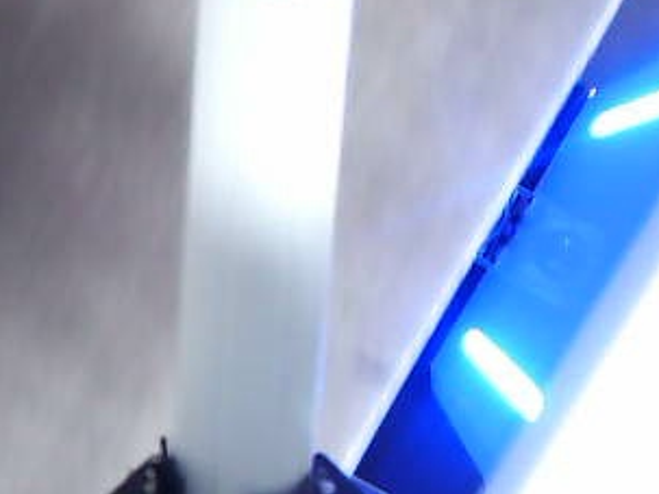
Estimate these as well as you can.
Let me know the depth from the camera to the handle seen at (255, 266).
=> I'd estimate 111 mm.
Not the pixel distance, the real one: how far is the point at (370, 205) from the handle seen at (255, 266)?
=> 122 mm or so.
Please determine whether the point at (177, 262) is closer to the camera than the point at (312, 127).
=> nope
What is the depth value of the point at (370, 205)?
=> The depth is 231 mm.
